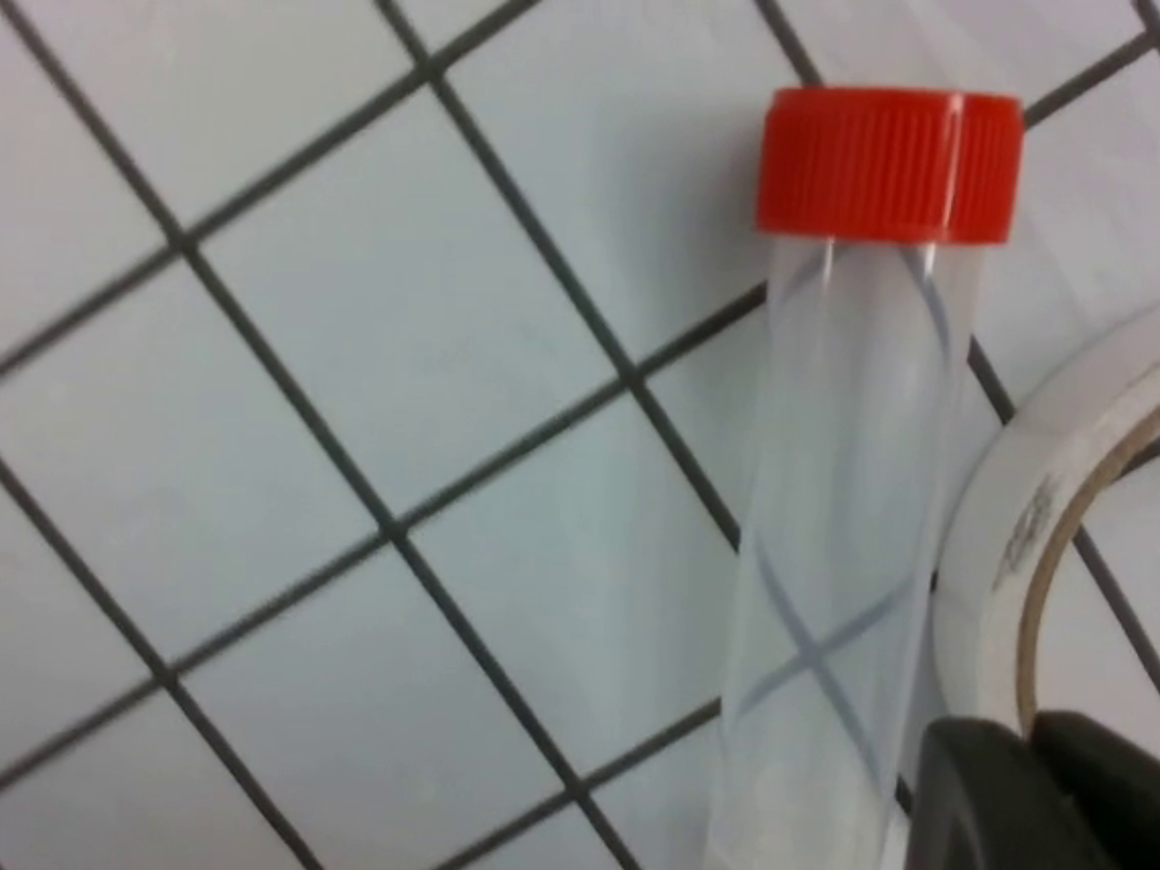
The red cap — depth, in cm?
13.5 centimeters from the camera.

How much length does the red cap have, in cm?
Somewhere around 2.8 centimeters.

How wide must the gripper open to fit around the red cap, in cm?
Close to 1.6 centimeters.

